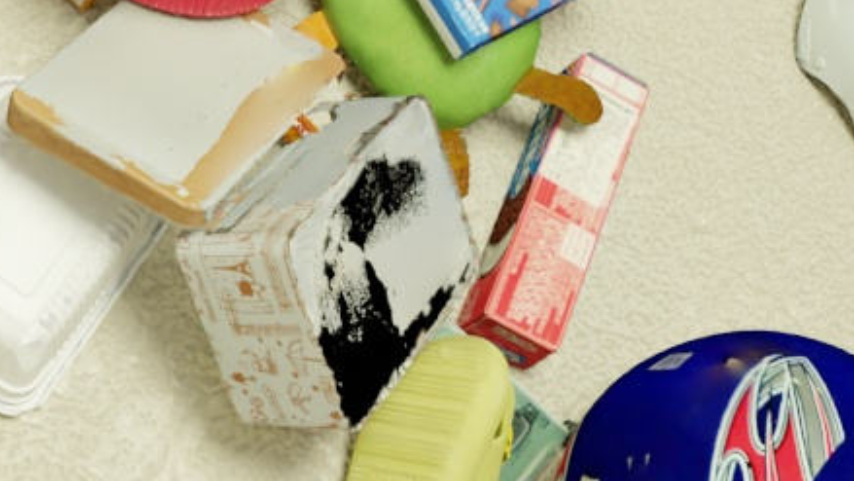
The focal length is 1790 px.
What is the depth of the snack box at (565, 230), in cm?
116.5
